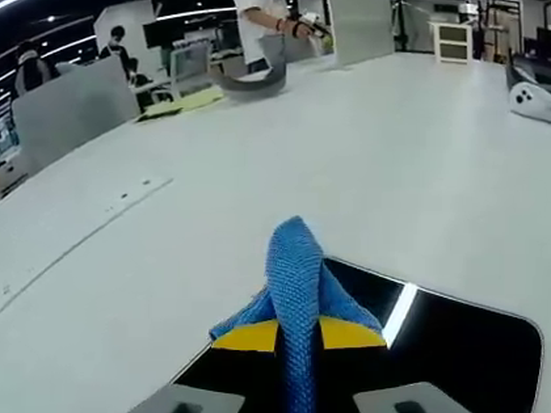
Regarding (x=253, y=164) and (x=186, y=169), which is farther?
(x=186, y=169)

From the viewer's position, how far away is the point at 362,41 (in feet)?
3.249

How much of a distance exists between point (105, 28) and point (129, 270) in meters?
6.074

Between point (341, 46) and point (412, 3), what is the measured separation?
20.941 feet

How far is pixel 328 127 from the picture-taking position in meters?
0.372

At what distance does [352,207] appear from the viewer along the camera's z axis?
0.212 meters

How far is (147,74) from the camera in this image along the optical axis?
14.178ft

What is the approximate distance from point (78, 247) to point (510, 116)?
0.656 meters

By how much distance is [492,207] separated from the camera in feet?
0.572

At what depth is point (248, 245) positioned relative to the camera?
198 millimetres

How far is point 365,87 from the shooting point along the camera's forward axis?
0.572 m

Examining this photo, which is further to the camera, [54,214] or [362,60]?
[362,60]

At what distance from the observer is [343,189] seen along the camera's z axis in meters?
0.236

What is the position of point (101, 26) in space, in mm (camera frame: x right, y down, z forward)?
(-3523, -3504, 3825)

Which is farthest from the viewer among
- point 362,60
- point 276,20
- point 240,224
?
point 276,20

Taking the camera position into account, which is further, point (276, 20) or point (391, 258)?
point (276, 20)

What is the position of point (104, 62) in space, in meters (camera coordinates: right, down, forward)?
(-0.620, -0.505, 0.752)

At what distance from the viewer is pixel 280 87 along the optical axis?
0.627 metres

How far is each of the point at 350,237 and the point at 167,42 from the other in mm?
4143

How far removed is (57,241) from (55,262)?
46 millimetres

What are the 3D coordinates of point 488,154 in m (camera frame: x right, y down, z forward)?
(0.241, -0.058, 0.243)

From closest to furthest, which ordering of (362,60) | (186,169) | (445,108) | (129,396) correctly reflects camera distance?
(129,396)
(186,169)
(445,108)
(362,60)

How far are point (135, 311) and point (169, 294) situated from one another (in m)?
0.028
